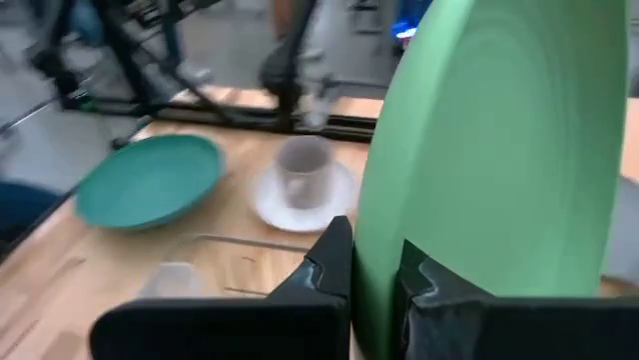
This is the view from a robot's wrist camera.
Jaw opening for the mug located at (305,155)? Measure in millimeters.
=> In reality, the mug located at (305,155) is 92 millimeters wide.
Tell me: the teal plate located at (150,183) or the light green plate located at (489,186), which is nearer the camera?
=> Between the light green plate located at (489,186) and the teal plate located at (150,183), the nearer to the camera turns out to be the light green plate.
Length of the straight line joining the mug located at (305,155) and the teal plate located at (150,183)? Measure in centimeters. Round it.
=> The mug located at (305,155) and the teal plate located at (150,183) sit about 31 centimeters from each other.
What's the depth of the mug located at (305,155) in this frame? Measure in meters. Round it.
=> From where the picture was taken, the mug located at (305,155) is about 0.60 meters away.
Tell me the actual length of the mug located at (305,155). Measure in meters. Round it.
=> The object referred to as the mug located at (305,155) is roughly 0.13 meters long.
